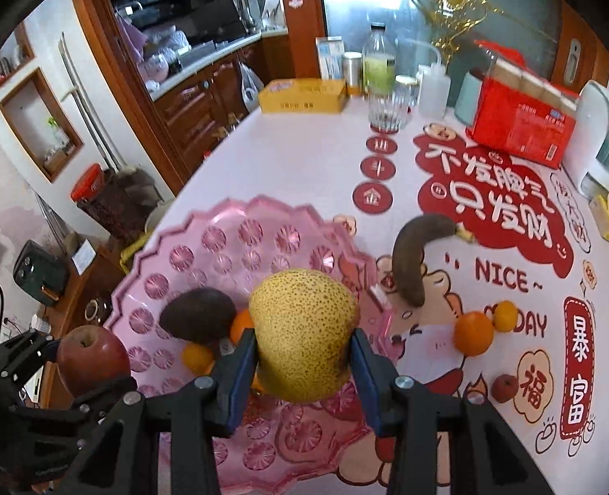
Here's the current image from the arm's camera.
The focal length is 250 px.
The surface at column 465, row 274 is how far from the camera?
Close to 0.254 metres.
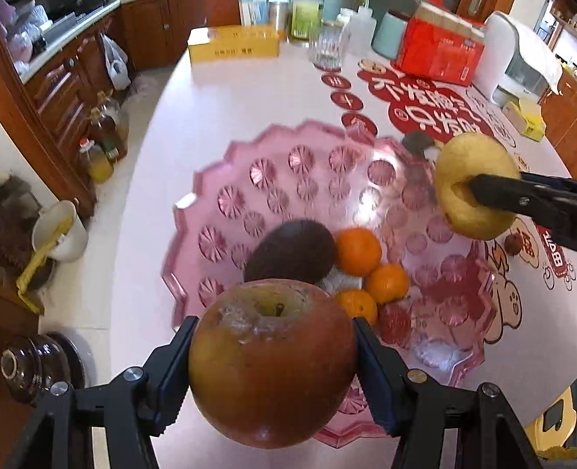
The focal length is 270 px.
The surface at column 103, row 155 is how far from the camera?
Close to 1.106 metres.
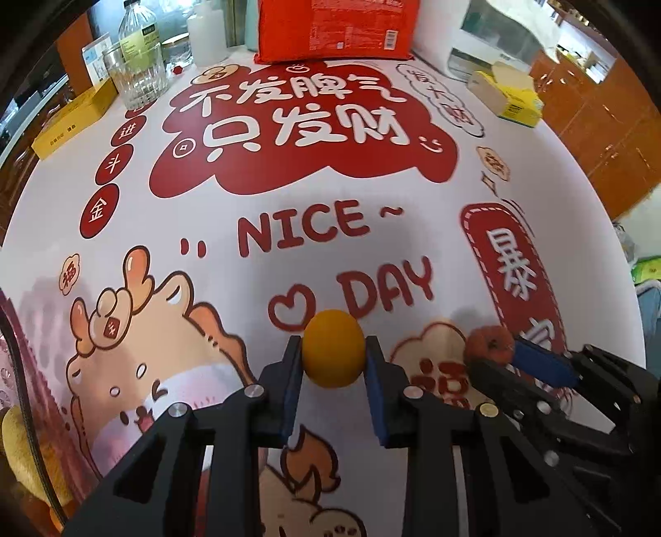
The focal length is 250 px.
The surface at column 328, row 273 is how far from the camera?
Close to 0.165 metres.
